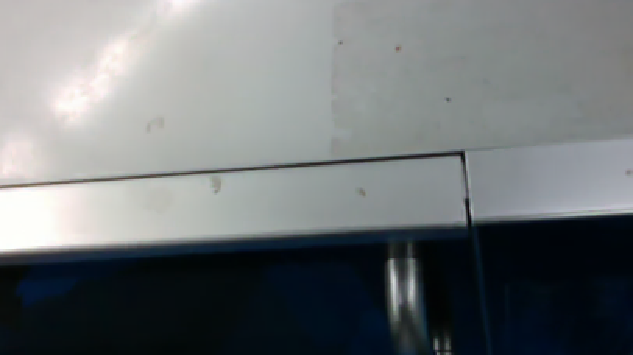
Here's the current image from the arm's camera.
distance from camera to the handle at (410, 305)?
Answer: approximately 0.235 m
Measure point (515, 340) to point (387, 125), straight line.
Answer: approximately 0.170 m
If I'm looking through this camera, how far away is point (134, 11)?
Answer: approximately 0.265 m
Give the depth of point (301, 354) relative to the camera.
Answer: approximately 0.391 m
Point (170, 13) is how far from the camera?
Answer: approximately 0.261 m
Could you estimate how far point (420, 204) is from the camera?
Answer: approximately 0.208 m
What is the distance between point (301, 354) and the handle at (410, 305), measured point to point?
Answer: approximately 0.170 m
